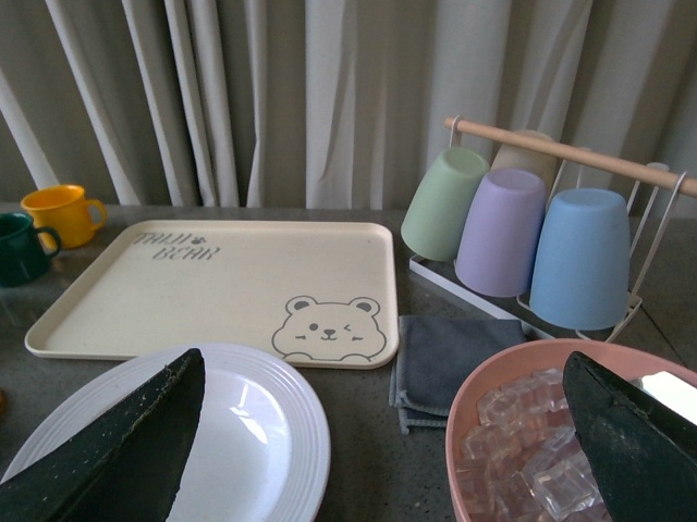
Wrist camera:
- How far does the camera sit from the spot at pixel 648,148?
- 62.9 centimeters
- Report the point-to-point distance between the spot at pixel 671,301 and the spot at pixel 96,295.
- 67.2 centimeters
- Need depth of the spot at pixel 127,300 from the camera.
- 50.4 centimeters
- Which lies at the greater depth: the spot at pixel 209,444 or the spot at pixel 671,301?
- the spot at pixel 671,301
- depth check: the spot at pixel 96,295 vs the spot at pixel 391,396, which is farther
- the spot at pixel 96,295
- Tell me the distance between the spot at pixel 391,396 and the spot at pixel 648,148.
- 55.4 centimeters
